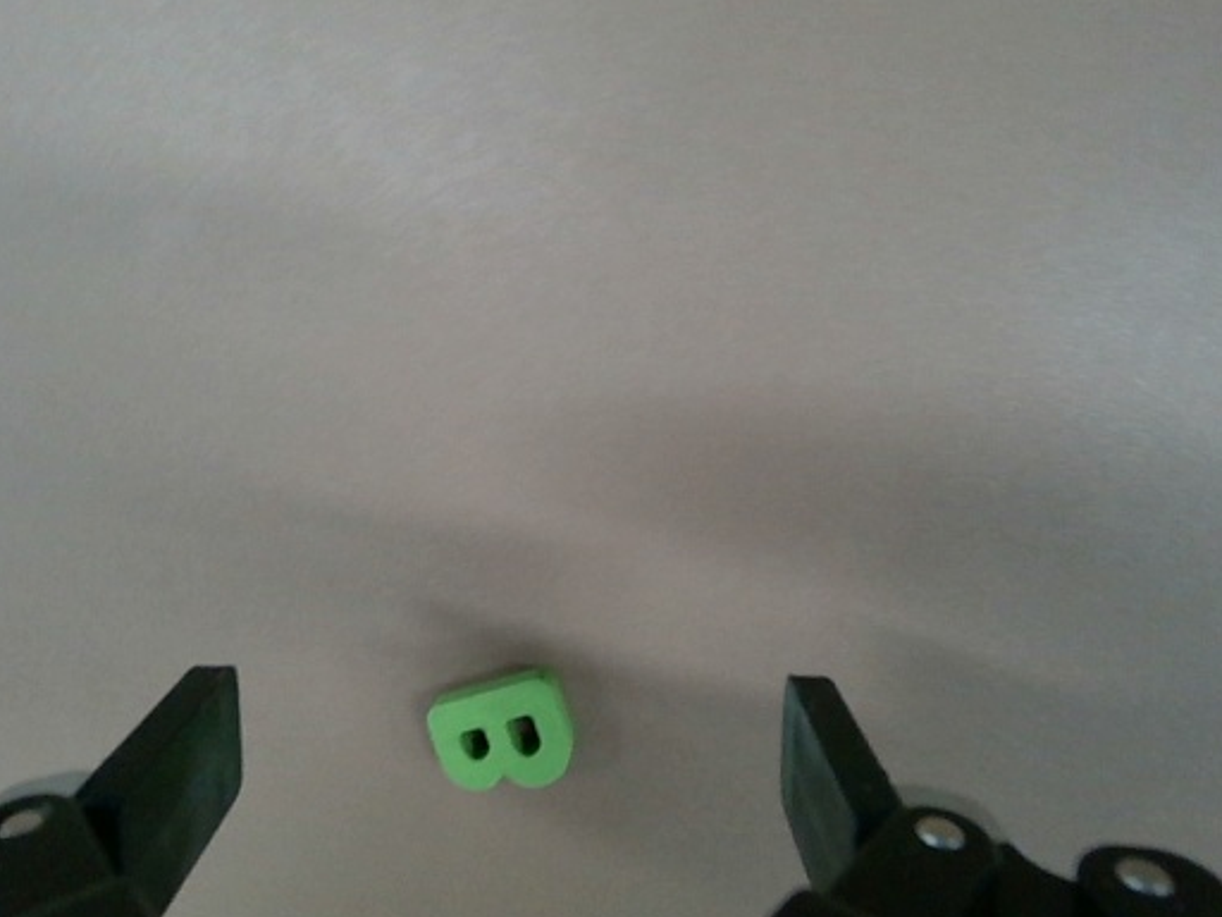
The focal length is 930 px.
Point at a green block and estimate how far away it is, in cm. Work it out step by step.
Location: (497, 729)
Edge pixels: (487, 680), (515, 782)
Span in pixels = √((515 − 487)² + (782 − 680)²) = 106 px
Actual span ≈ 2.5 cm
Distance from the camera = focal length × actual span / span in pixels = 930 × 2.5 / 106 = 21.9 cm
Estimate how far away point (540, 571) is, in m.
0.216
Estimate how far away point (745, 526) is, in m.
0.210
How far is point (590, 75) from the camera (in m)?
0.203
